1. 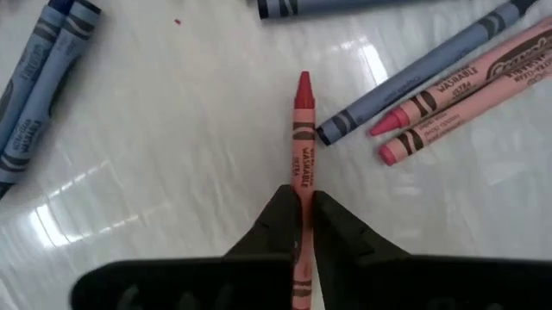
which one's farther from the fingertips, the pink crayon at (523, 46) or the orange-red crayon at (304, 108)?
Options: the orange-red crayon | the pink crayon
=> the pink crayon
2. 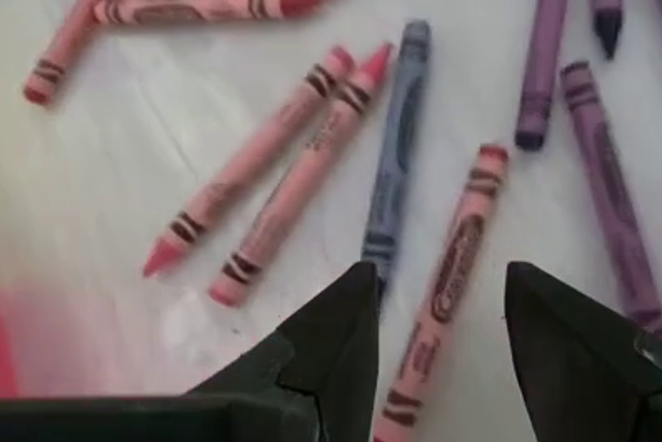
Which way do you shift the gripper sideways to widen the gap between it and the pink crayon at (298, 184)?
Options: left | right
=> right
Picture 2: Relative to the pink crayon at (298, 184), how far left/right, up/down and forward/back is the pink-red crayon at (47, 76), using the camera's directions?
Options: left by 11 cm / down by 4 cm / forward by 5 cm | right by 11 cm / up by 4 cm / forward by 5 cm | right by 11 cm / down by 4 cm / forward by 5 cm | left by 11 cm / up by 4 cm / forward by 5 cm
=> left by 11 cm / up by 4 cm / forward by 5 cm
